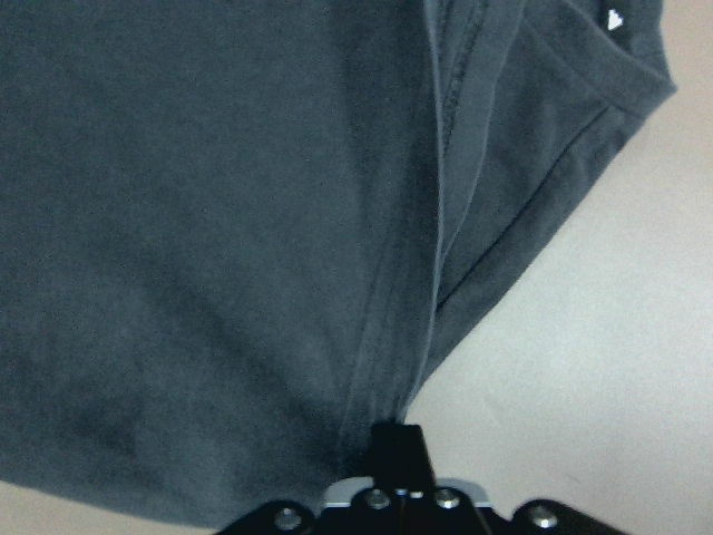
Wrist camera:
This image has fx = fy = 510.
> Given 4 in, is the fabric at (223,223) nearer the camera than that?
No.
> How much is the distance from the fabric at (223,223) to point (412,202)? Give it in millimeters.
62 mm.
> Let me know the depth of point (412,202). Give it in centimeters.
16.9 cm.
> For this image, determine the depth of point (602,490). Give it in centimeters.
19.9 cm.
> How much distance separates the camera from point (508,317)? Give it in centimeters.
18.7 cm.
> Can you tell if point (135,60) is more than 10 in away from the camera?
No.
